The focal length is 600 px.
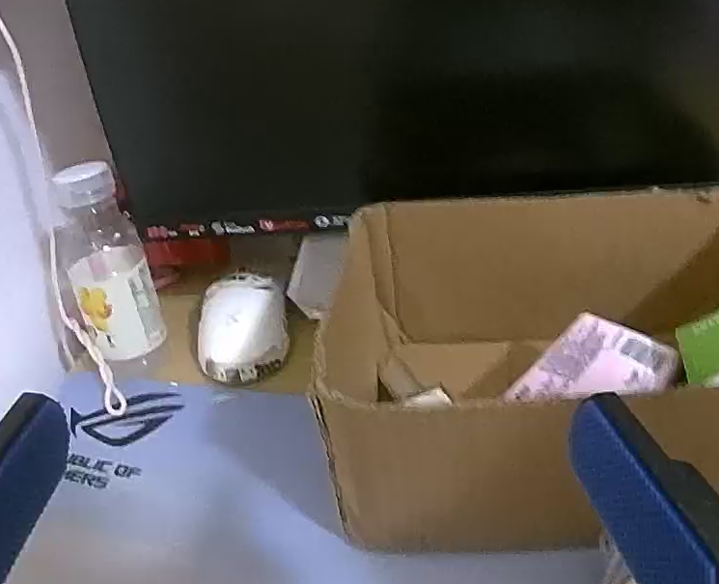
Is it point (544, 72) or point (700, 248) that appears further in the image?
point (700, 248)

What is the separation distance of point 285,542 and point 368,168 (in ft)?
0.667

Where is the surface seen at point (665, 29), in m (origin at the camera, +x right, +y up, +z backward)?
(0.162, 0.131, -0.258)

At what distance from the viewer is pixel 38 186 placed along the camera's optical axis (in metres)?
0.423

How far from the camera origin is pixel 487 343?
374 millimetres

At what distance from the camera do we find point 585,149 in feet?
1.002

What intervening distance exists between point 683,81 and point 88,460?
0.408m

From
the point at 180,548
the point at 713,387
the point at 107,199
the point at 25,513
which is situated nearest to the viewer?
the point at 25,513

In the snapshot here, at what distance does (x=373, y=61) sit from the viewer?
28.8cm

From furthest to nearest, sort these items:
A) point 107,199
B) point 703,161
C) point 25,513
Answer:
point 107,199, point 703,161, point 25,513

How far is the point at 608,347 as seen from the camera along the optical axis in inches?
11.38

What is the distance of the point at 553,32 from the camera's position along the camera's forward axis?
26.8 centimetres

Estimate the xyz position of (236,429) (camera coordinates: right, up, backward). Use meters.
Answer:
(-0.072, -0.083, -0.346)

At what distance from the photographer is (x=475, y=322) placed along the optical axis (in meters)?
0.366

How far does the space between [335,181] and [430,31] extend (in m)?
0.102

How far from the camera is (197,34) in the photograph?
28.5cm

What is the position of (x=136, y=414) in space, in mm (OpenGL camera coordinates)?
(-143, -82, -362)

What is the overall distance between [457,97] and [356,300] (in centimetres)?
11.8

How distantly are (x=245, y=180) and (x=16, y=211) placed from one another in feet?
0.671

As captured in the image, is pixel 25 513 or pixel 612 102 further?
pixel 612 102

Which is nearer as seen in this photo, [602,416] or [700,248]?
[602,416]

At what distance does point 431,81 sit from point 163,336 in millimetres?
250

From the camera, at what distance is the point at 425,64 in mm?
286
